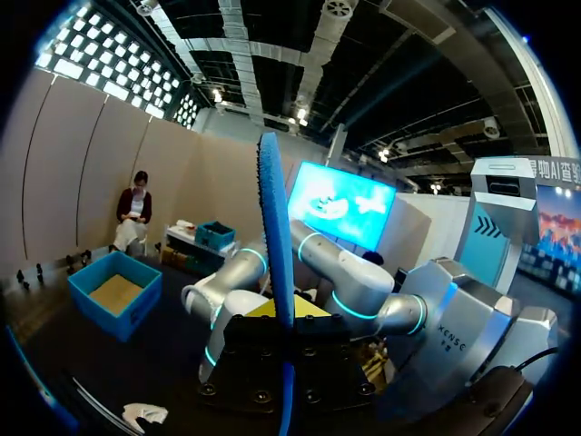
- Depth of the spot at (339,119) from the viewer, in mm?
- 5499 mm
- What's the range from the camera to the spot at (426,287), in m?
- 0.43 m
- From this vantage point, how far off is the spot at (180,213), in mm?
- 2492 mm
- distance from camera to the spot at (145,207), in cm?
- 185 cm
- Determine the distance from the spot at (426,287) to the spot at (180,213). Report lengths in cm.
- 288 cm
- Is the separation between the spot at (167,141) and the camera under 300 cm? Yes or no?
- yes
